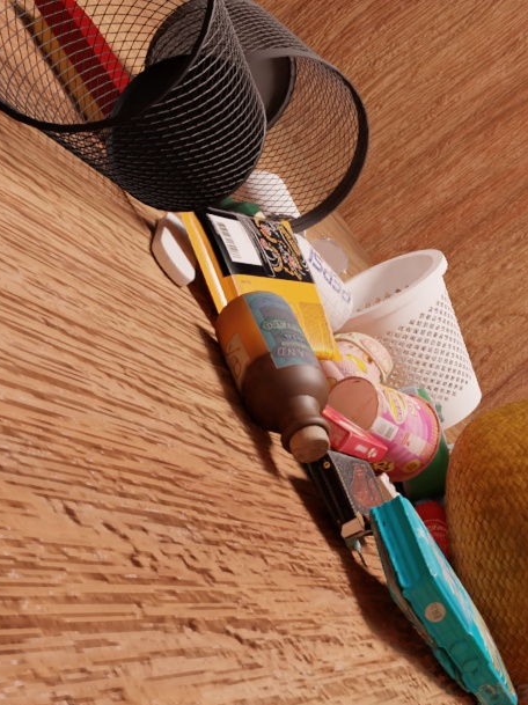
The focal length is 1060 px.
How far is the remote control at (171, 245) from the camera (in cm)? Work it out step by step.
Edges: (164, 215), (187, 286)
Real size across the line of sight ≈ 6.5 cm
Size in the image = √((187 - 164)² + (286 - 215)²) = 75 px
Distance = focal length × real size / size in the image = 1060 × 6.5 / 75 = 91.9 cm
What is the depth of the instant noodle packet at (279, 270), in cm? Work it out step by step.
Edges: (179, 213), (337, 357)
Real size across the line of sight ≈ 20.4 cm
Size in the image = √((337 - 179)² + (357 - 213)²) = 214 px
Distance = focal length × real size / size in the image = 1060 × 20.4 / 214 = 101.0 cm
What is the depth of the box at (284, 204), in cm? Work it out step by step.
Edges: (237, 189), (350, 270)
Real size across the line of sight ≈ 17.9 cm
Size in the image = √((350 - 237)² + (270 - 189)²) = 139 px
Distance = focal length × real size / size in the image = 1060 × 17.9 / 139 = 136.5 cm
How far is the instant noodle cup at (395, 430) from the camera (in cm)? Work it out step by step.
Edges: (347, 377), (420, 472)
Real size across the line of sight ≈ 12.3 cm
Size in the image = √((420 - 347)² + (472 - 377)²) = 120 px
Distance = focal length × real size / size in the image = 1060 × 12.3 / 120 = 108.7 cm
